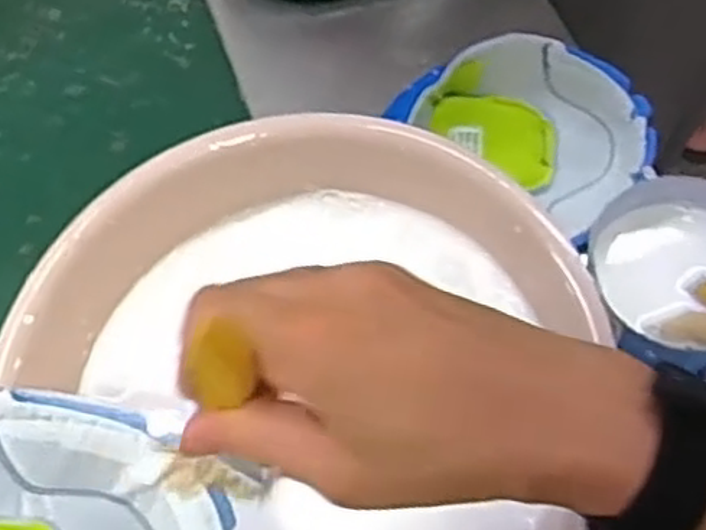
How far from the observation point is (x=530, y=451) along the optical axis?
277mm

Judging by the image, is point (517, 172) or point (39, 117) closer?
point (517, 172)

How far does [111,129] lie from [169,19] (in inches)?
4.28

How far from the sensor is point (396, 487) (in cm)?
28.6

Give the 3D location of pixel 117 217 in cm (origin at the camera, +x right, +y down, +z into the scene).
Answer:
(-12.7, -2.7, 51.4)

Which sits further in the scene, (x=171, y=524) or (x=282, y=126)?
(x=282, y=126)

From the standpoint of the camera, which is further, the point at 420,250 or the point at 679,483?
the point at 420,250

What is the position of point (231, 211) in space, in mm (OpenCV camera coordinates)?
(-71, -32, 554)

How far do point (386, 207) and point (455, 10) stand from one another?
0.28m

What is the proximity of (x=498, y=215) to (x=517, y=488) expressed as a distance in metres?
0.24

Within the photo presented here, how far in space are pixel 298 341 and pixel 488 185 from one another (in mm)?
235

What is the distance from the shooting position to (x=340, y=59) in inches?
32.00

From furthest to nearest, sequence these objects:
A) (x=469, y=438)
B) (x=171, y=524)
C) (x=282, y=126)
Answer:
(x=282, y=126) > (x=171, y=524) > (x=469, y=438)

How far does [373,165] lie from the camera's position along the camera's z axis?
1.719ft

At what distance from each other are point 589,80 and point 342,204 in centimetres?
18.4

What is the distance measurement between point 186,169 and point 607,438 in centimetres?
31.4

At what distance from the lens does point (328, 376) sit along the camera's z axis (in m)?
0.28

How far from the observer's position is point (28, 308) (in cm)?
49.9

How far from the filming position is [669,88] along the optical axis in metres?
0.86

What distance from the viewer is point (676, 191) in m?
0.51

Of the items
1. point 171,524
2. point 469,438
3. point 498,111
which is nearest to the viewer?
point 469,438

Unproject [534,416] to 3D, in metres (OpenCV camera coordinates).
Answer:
(0.054, 0.045, 0.276)

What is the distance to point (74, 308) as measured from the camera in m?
0.52
